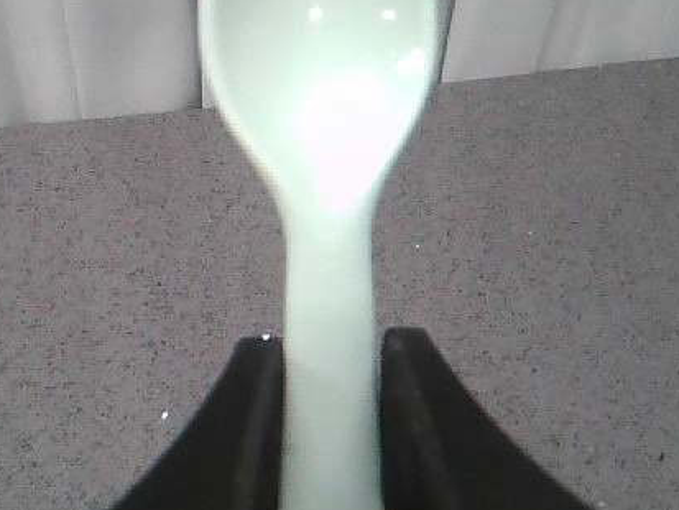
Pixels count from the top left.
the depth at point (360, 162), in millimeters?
about 136 millimeters

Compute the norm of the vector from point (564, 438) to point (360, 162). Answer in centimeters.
about 42.4 centimeters

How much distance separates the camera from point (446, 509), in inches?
about 3.0 inches

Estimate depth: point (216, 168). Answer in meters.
about 0.663 meters

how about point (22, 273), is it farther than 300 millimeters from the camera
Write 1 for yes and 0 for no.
1

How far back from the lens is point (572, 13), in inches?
about 29.9 inches

